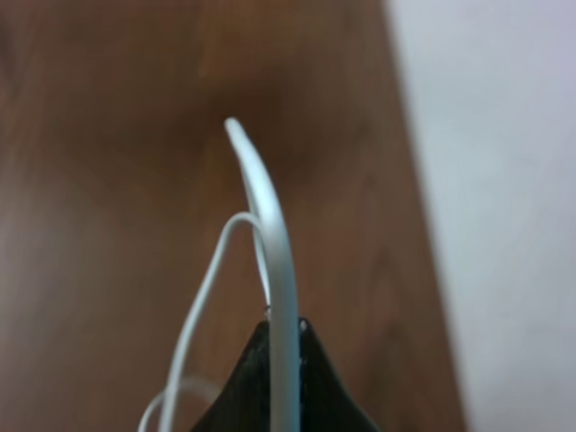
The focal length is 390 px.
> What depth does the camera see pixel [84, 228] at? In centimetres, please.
35.9
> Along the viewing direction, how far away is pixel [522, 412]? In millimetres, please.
450
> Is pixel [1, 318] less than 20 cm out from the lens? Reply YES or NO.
NO
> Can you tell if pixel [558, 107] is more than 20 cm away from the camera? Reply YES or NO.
YES
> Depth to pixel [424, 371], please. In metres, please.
0.485
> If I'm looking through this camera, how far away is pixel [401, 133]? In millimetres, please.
596
